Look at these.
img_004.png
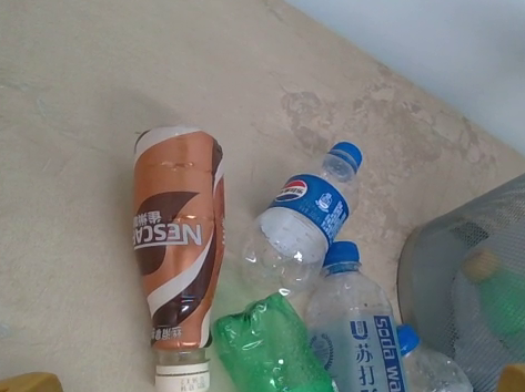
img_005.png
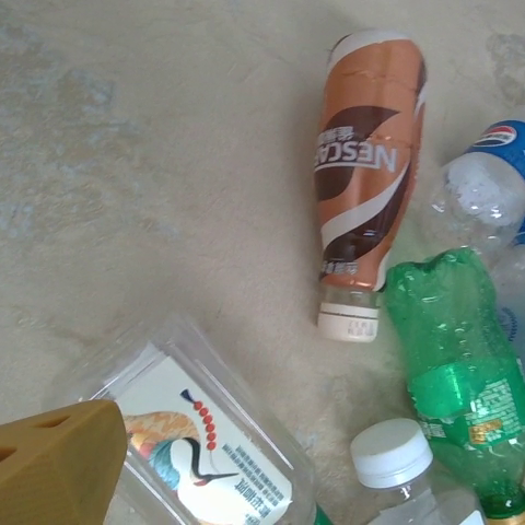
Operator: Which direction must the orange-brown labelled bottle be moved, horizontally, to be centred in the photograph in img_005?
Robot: left
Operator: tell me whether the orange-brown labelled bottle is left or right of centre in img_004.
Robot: left
